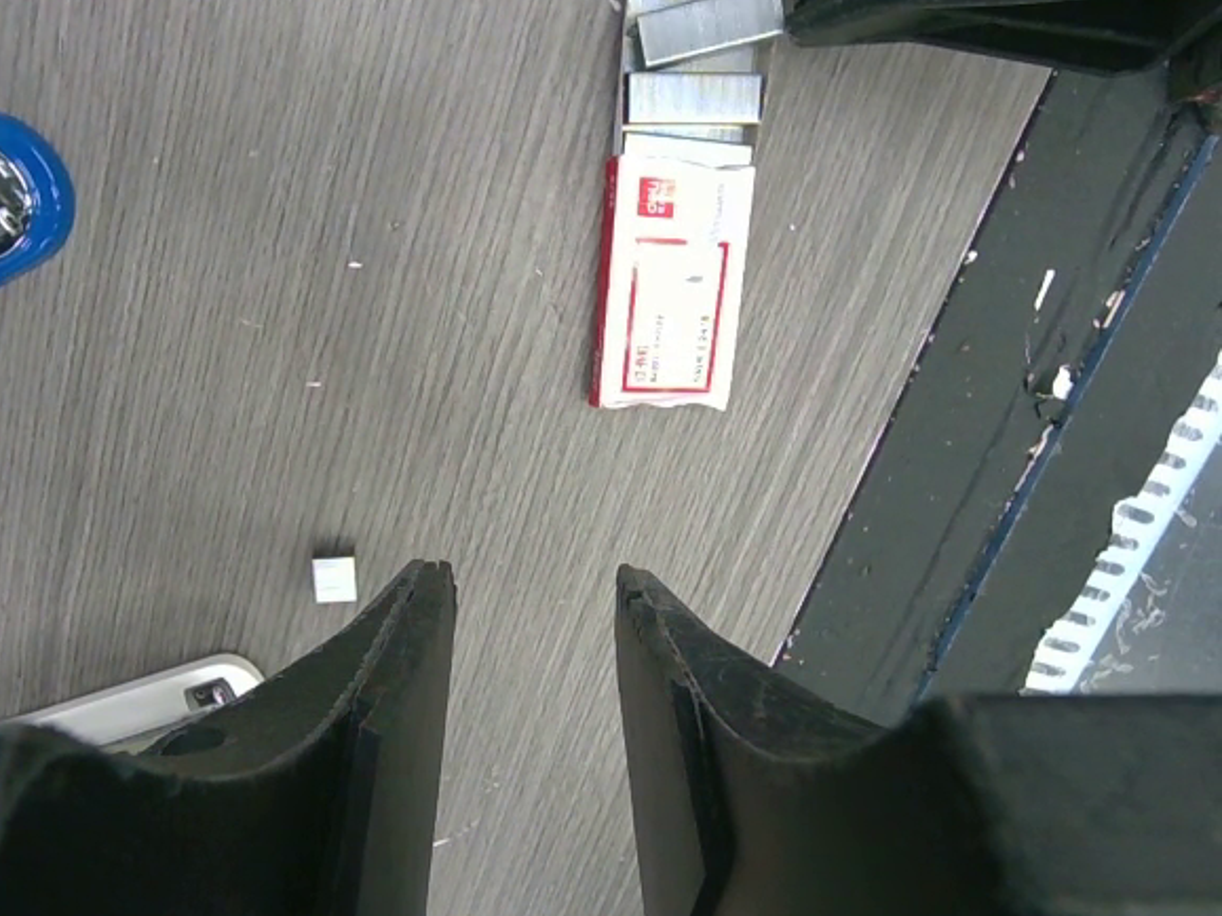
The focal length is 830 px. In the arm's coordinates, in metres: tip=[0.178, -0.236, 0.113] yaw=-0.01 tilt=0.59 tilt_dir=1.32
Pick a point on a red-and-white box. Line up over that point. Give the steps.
Red-and-white box: pixel (676, 216)
Going straight down, the gripper lands at: (477, 439)
Gap right in the picture ≈ 0.052 m
Gap up in the picture ≈ 0.063 m
Picture right, in the arm's axes = (cos(yaw), sin(yaw)) = (cos(-0.01), sin(-0.01)) = (1.000, -0.010)
Picture up, in the arm's axes = (-sin(yaw), cos(yaw)) = (0.010, 1.000)
Move = gap right × picture right + gap up × picture up = 0.052 × (1.000, -0.010) + 0.063 × (0.010, 1.000) = (0.053, 0.062) m
Goal = tip + move = (0.178, -0.236) + (0.053, 0.062) = (0.231, -0.174) m
Length of the move = √(0.053² + 0.062²) = 0.082 m
Already lined up (within 0.02 m)? 0.082 ≥ 0.02, so no
